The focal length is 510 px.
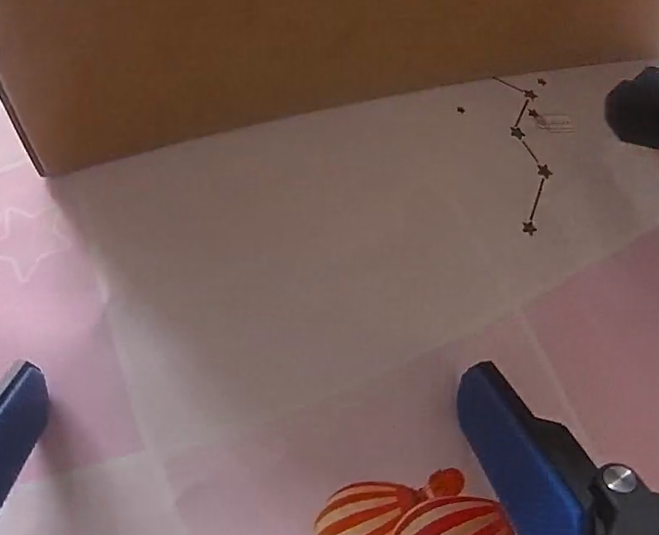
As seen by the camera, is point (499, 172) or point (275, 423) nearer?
point (275, 423)

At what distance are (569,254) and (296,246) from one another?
0.299 feet

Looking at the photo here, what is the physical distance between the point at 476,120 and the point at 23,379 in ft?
0.550

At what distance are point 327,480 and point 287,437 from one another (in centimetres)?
1.5

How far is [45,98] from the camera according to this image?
11.5 cm

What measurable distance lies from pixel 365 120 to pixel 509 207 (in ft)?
0.188

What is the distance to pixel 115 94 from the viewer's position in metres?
0.125

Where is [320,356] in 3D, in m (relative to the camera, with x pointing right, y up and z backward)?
(-0.002, -0.023, -0.131)

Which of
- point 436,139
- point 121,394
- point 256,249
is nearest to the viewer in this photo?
point 121,394

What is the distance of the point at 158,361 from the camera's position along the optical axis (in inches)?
4.87

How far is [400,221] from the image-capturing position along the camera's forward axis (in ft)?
0.501

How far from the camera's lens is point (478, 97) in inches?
7.24

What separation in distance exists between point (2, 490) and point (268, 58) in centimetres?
13.0

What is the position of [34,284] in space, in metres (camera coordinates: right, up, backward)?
(-0.083, -0.006, -0.127)

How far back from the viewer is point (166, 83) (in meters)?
0.129

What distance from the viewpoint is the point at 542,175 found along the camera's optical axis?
6.72 inches

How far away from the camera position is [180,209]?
0.474ft

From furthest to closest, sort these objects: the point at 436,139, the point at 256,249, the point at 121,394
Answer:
the point at 436,139 > the point at 256,249 > the point at 121,394

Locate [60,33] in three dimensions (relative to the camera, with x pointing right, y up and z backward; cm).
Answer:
(-6.3, 5.6, -9.9)

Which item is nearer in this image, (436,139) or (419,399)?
(419,399)

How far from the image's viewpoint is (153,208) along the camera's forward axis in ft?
0.471

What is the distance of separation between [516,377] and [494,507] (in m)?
0.037

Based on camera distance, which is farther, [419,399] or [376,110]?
[376,110]
